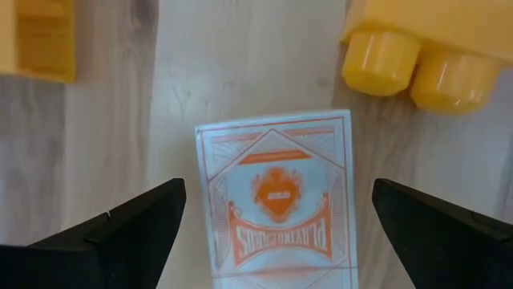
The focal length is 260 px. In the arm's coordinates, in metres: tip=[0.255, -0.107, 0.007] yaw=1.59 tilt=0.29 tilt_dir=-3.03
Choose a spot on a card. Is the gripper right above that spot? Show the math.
Card: at (275, 160)
Going straight down, the gripper lands at: (281, 189)
Error right in the picture ≈ -0.003 m
Error up in the picture ≈ 0.013 m
Picture right, in the arm's axes = (cos(yaw), sin(yaw)) = (cos(1.59), sin(1.59)) = (-0.019, 1.000)
Picture up, in the arm's axes = (-sin(yaw), cos(yaw)) = (-1.000, -0.019)
Move = error right × picture right + error up × picture up = -0.003 × (-0.019, 1.000) + 0.013 × (-1.000, -0.019) = (-0.013, -0.003) m
Target = tip + move = (0.255, -0.107) + (-0.013, -0.003) = (0.242, -0.110) m
Distance to move = √((-0.013)² + (-0.003)²) = 0.013 m
Lined up (within 0.02 m)? 0.013 < 0.02, so yes
